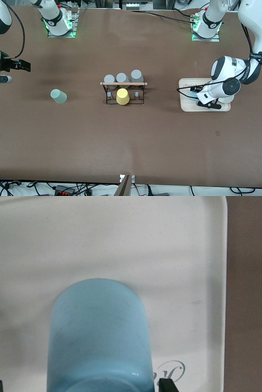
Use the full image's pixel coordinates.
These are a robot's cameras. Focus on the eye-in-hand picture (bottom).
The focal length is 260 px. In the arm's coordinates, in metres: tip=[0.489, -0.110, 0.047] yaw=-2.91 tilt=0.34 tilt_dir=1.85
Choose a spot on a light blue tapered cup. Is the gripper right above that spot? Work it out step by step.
Light blue tapered cup: pixel (101, 367)
Spot straight below the gripper: (82, 384)
Offset right in the image ≈ 0.011 m
Offset up in the image ≈ 0.038 m
Image right, in the arm's axes = (cos(yaw), sin(yaw)) = (cos(-2.91), sin(-2.91)) = (-0.973, -0.230)
Image up, in the arm's axes = (-sin(yaw), cos(yaw)) = (0.230, -0.973)
Move = offset right · image right + offset up · image up = 0.011 · (-0.973, -0.230) + 0.038 · (0.230, -0.973) = (-0.002, -0.040) m
New position = tip + move = (0.489, -0.110) + (-0.002, -0.040) = (0.487, -0.150) m
Length of the move = √((-0.002)² + (-0.040)²) = 0.040 m
Lined up (within 0.02 m)? 0.040 ≥ 0.02, so no
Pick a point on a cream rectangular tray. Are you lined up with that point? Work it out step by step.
Cream rectangular tray: pixel (178, 234)
Spot straight below the gripper: (82, 384)
Offset right in the image ≈ 0.068 m
Offset up in the image ≈ 0.079 m
Image right, in the arm's axes = (cos(yaw), sin(yaw)) = (cos(-2.91), sin(-2.91)) = (-0.973, -0.230)
Image up, in the arm's axes = (-sin(yaw), cos(yaw)) = (0.230, -0.973)
Move = offset right · image right + offset up · image up = 0.068 · (-0.973, -0.230) + 0.079 · (0.230, -0.973) = (-0.048, -0.093) m
New position = tip + move = (0.489, -0.110) + (-0.048, -0.093) = (0.441, -0.203) m
Length of the move = √((-0.048)² + (-0.093)²) = 0.105 m
Lined up (within 0.02 m)? 0.105 ≥ 0.02, so no
